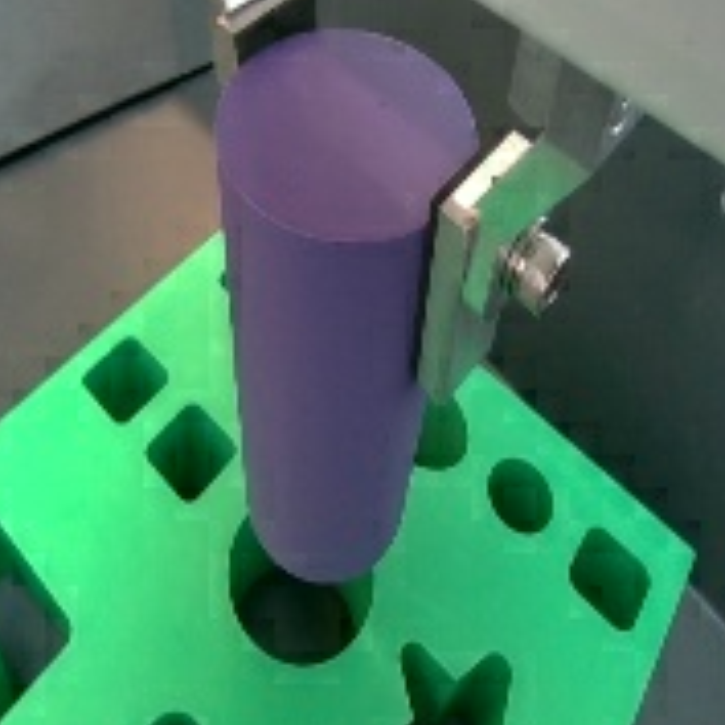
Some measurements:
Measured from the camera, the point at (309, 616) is 27.0 cm away.
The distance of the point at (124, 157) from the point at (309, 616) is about 25.5 cm.
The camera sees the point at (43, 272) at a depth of 34.3 cm.
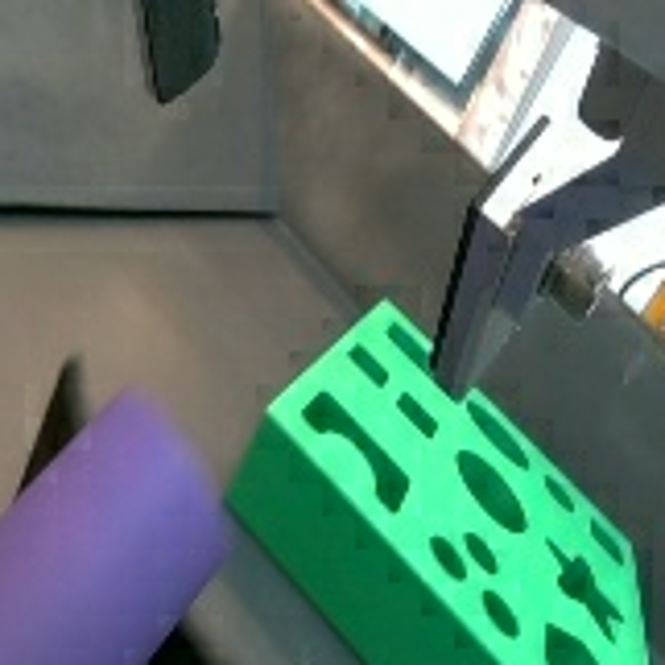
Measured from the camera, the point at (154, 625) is 16.4 cm away.
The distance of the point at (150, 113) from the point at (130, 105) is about 2.2 cm.
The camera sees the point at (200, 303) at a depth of 45.4 cm.
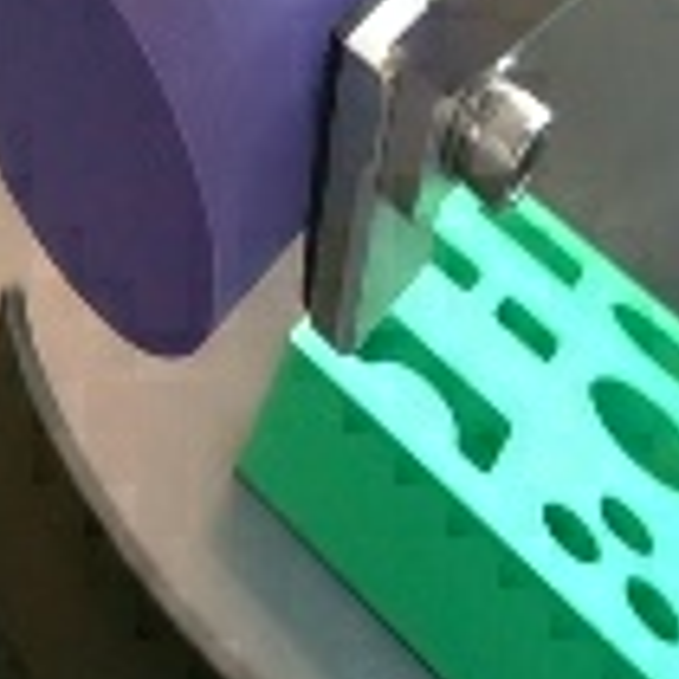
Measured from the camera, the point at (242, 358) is 42.2 cm away.
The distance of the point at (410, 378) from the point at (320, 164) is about 25.0 cm.
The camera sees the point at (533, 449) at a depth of 38.3 cm.
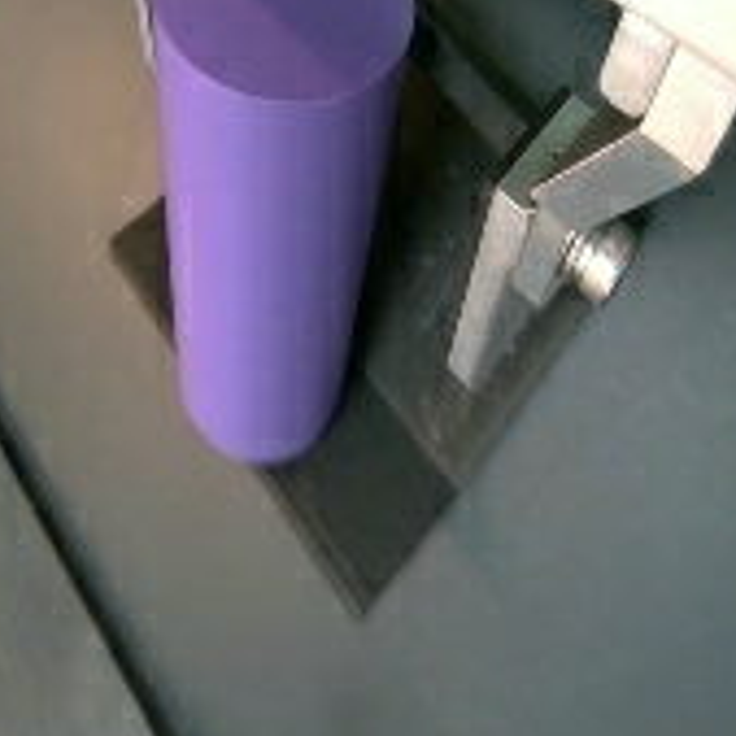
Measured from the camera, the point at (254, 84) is 11.0 cm away.
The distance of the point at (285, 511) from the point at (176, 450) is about 8.0 cm.
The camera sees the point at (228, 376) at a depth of 16.4 cm.
